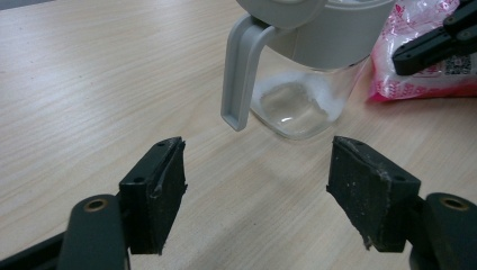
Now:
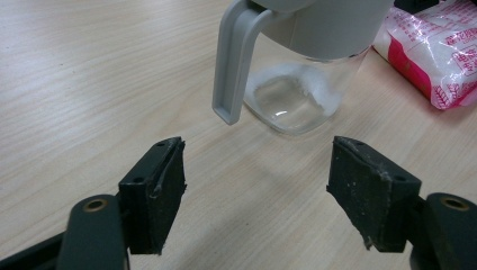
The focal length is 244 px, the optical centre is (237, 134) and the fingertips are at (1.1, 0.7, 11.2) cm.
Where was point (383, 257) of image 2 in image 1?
[383, 256]
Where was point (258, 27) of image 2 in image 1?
[263, 41]
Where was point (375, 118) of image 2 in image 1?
[377, 123]
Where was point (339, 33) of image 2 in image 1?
[338, 45]
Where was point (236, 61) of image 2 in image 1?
[243, 72]
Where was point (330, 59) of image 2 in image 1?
[331, 68]
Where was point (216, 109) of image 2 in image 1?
[224, 116]
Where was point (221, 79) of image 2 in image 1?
[229, 88]
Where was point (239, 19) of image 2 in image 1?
[245, 34]
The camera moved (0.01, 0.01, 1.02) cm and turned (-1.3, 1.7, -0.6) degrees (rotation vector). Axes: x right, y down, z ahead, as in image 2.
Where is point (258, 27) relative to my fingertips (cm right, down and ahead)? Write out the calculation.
In image 1: (263, 41)
Lens distortion: small
Corrected for the turn = (263, 41) rotated by (1.3, -1.7, 0.6) degrees = (257, 35)
Disparity in y = 35 − 27 = 8 px, too small to triangulate
Estimated depth ≈ 11.8 cm
Right of the camera = (x − centre x) × depth / focal length = (258 − 237) × 11.8 / 244 = 1.0 cm
Down from the camera = (y − centre y) × depth / focal length = (27 − 134) × 11.8 / 244 = -5.2 cm
Offset = (right, down, depth) − fingertips = (1.0, -5.2, 11.8) − (1.1, 0.7, 11.2) = (-0.1, -5.9, 0.6) cm
Is that point where the fingertips would close? no
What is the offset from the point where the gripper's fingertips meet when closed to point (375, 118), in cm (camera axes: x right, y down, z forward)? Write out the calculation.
In image 1: (377, 123)
Lens distortion: small
Corrected for the turn = (377, 123) rotated by (1.3, -1.7, 0.6) degrees = (368, 119)
Disparity in x = 368 − 375 = -7 px, too small to triangulate
Estimated depth ≈ 20.9 cm
Right of the camera = (x − centre x) × depth / focal length = (375 − 237) × 20.9 / 244 = 11.8 cm
Down from the camera = (y − centre y) × depth / focal length = (118 − 134) × 20.9 / 244 = -1.4 cm
Offset = (right, down, depth) − fingertips = (11.8, -1.4, 20.9) − (1.1, 0.7, 11.2) = (10.7, -2.1, 9.7) cm
Is that point where the fingertips would close? no
